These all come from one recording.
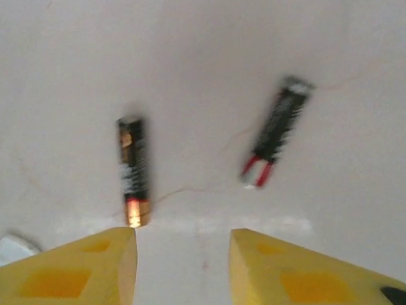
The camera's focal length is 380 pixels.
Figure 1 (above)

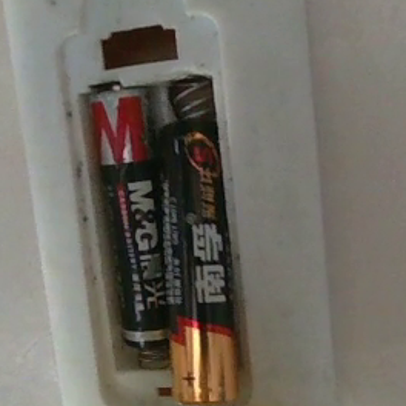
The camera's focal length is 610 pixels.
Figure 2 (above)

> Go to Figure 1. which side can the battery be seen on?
Right.
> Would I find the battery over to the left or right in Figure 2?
Left.
